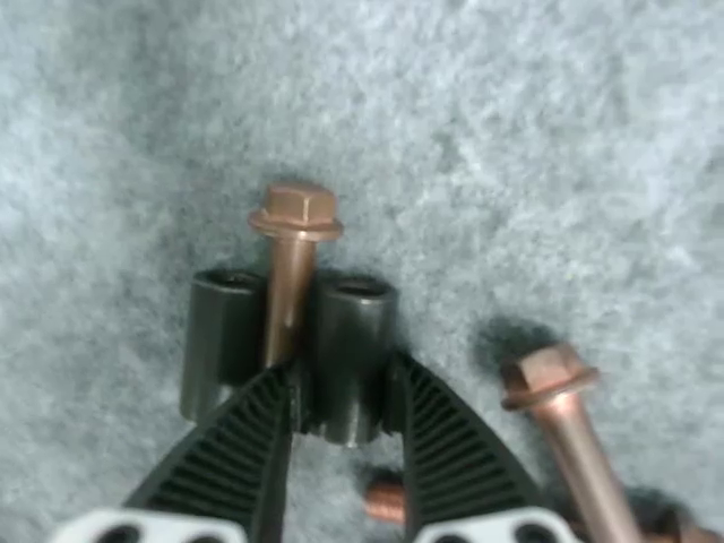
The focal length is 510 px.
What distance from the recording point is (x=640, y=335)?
0.103m

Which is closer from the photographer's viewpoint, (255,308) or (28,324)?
(255,308)

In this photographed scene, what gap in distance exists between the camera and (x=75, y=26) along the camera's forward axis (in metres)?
0.114

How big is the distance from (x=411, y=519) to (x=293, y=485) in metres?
0.059

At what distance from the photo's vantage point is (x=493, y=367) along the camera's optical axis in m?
0.112

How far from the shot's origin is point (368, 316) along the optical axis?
0.347ft

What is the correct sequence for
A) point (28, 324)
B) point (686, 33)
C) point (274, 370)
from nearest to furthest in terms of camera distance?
point (686, 33)
point (274, 370)
point (28, 324)

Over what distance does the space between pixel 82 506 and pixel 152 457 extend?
0.101 feet

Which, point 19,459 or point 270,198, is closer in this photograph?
point 270,198

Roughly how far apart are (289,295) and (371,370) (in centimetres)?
2.4

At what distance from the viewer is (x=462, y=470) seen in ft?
0.288

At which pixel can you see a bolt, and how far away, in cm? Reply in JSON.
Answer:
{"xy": [291, 272], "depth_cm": 11.1}

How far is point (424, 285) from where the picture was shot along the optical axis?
11.2 cm

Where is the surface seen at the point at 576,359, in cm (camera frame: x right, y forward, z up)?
(3.9, 10.0, -1.7)

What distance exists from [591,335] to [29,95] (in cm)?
13.9

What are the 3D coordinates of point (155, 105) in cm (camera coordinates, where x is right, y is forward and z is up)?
(-4.9, 11.4, 3.7)

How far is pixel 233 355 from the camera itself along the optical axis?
0.115 m

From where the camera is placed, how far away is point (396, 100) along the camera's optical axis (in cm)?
10.3
